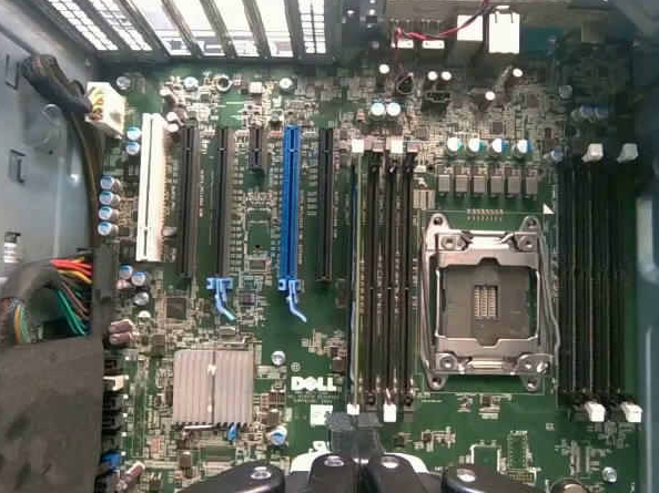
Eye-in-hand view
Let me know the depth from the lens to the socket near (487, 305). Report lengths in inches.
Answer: 10.1in or so.
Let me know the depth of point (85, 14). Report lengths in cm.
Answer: It's roughly 22.5cm from the lens.
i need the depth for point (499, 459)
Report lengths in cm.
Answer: I'd say 25.0cm.
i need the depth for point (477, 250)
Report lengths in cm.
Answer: It's roughly 25.3cm from the lens.
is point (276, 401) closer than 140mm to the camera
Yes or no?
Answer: no
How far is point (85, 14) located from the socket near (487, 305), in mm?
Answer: Around 268mm.
